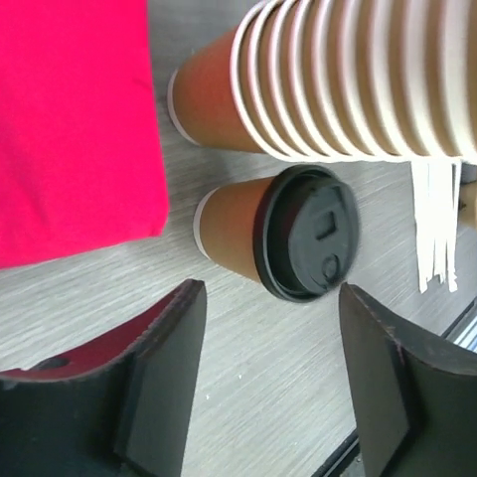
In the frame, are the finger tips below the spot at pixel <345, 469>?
no

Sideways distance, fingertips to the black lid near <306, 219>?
19 mm right

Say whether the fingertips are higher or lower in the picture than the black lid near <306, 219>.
lower

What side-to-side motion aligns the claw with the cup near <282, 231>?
5 mm right

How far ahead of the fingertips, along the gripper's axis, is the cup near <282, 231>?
63 mm

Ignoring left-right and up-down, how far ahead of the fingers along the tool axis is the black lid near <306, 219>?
71 mm

